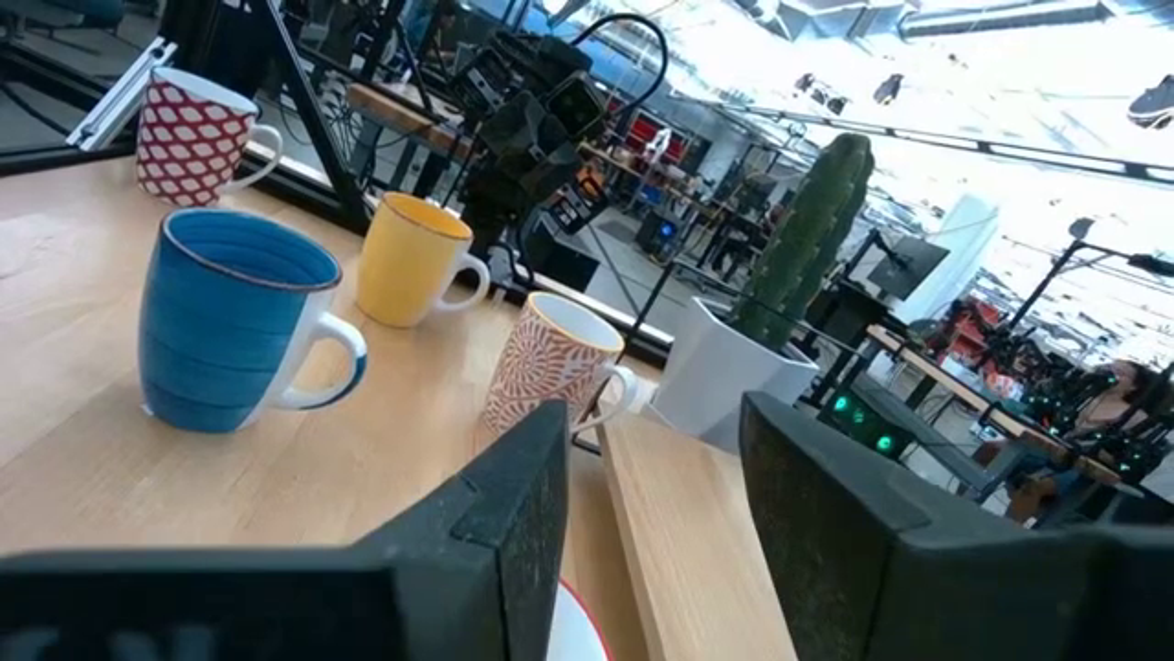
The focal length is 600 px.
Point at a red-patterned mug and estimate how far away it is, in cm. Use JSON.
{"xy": [564, 346], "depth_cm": 42.6}
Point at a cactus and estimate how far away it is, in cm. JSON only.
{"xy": [797, 259], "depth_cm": 56.9}
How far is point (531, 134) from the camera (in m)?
0.551
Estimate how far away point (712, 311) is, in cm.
61.5
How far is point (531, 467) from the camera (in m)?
0.077
